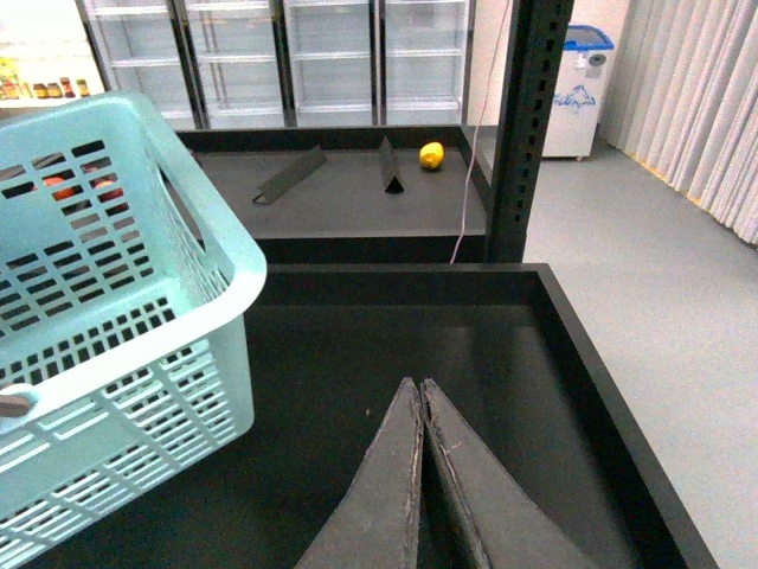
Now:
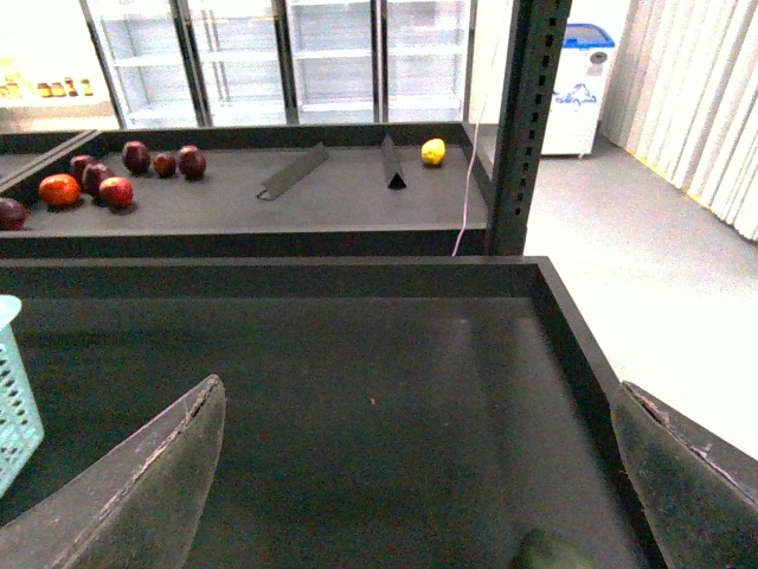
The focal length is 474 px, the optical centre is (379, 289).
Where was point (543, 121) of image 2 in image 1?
[543, 127]
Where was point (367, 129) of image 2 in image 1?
[365, 132]
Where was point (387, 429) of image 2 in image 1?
hidden
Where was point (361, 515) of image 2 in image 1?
hidden
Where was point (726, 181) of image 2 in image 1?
[725, 184]
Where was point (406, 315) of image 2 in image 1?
[404, 324]
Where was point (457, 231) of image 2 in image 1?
[456, 237]
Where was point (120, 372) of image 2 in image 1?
hidden
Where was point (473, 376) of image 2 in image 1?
[471, 388]
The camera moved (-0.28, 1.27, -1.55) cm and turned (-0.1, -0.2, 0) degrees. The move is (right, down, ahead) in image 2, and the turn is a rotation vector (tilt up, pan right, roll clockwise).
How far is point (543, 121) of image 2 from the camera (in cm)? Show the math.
Same point in image 1: (543, 127)
Lens distortion: small
Without the rotation = (543, 127) rotated by (0.1, 0.2, 0) degrees = (545, 126)
Shift in y = 126 - 121 = 5 px, too small to triangulate
Depth by eye: about 68.3 cm
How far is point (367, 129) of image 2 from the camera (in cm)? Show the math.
Same point in image 1: (365, 132)
Lens distortion: small
Without the rotation = (365, 132) rotated by (0.1, 0.2, 0) degrees = (367, 131)
Shift in y = 131 - 129 = 2 px, too small to triangulate
Depth by eye: about 149.2 cm
